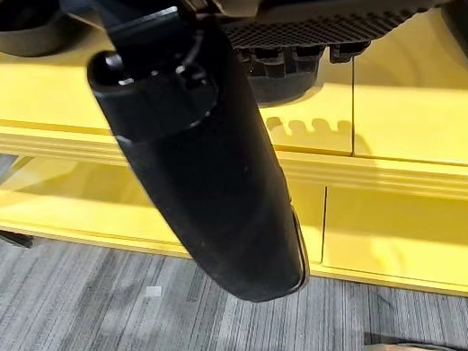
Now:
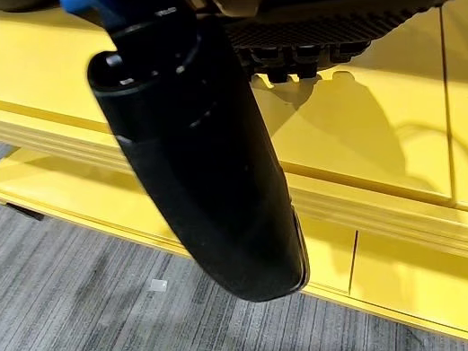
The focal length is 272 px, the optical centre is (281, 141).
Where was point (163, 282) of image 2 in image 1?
[158, 287]
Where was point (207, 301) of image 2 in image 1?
[200, 298]
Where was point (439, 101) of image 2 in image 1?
[348, 95]
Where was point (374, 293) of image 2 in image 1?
[342, 260]
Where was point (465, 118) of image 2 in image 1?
[362, 103]
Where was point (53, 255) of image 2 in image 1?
[46, 278]
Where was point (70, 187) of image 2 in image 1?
[62, 207]
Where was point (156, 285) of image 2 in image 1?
[151, 292]
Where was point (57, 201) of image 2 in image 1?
[51, 222]
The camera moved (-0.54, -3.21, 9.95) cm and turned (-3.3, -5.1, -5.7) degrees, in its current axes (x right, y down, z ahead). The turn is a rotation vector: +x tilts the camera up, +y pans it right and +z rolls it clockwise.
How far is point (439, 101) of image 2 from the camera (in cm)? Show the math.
In image 1: (348, 95)
Lens distortion: small
Corrected for the turn = (348, 95) rotated by (3.3, 5.1, 5.7) degrees = (380, 86)
Parallax in x = 380 - 439 = -59 px
Pixels from centre = 380 - 281 = 99 px
Depth = (focal length * move right - pixels from centre * move ahead) / parallax = (272 * (-0.54) - 99 * 9.95) / (-59) = (-146.88 - 985.05) / (-59) = -1131.93 / (-59) = 19.2 cm
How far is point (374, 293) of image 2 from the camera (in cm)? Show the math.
In image 1: (342, 260)
Lens distortion: small
Corrected for the turn = (342, 260) rotated by (3.3, 5.1, 5.7) degrees = (355, 251)
Parallax in y = 251 - 293 = -42 px
Pixels from centre = 251 - 141 = 110 px
Depth = (focal length * move down - pixels from centre * move ahead) / parallax = (272 * (-3.21) - 110 * 9.95) / (-42) = (-873.12 - 1094.5) / (-42) = -1967.62 / (-42) = 46.8 cm
